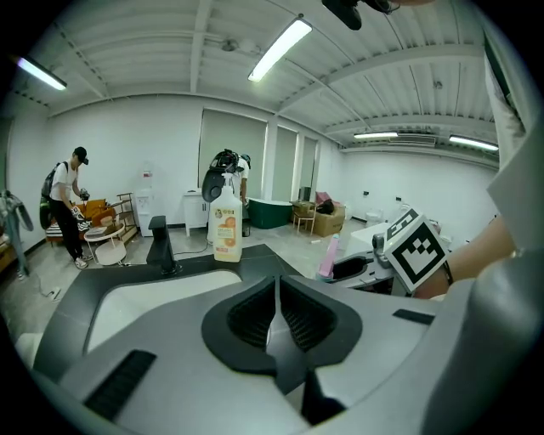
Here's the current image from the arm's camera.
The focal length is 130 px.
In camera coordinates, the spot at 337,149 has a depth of 4253 millimetres.
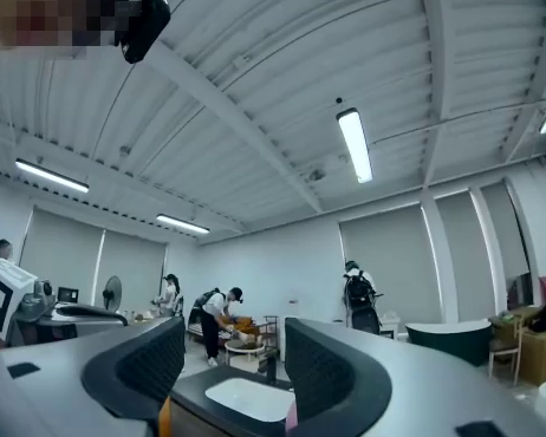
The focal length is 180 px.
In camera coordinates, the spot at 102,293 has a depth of 2646 millimetres.
